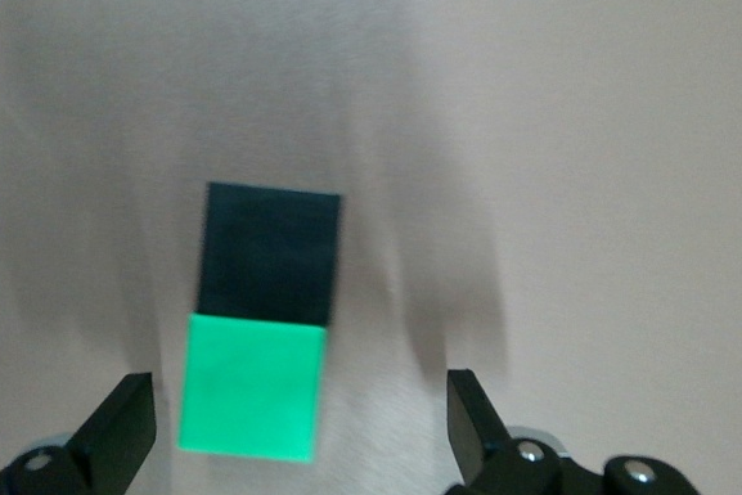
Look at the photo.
what depth is the green cube at
Report lengths in cm. Digits only.
12.6
Width across the green cube, please. Report lengths in cm. Digits only.
3.4
